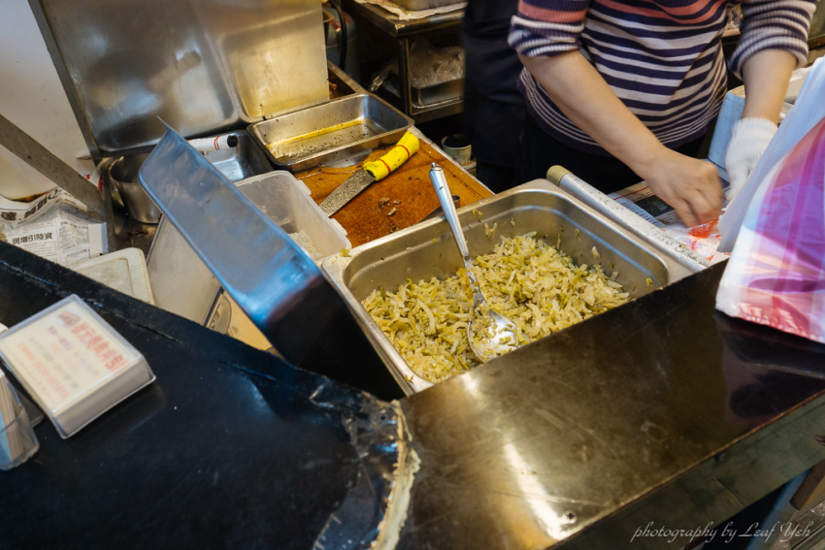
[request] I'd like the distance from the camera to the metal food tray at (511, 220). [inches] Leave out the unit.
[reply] 35.4
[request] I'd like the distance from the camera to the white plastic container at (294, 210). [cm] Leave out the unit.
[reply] 107.9
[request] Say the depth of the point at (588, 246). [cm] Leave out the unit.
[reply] 85.9
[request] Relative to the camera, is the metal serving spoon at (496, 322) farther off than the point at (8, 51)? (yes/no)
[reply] No
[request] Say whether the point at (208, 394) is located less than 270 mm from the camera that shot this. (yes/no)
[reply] No
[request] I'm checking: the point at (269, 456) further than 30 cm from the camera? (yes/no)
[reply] Yes
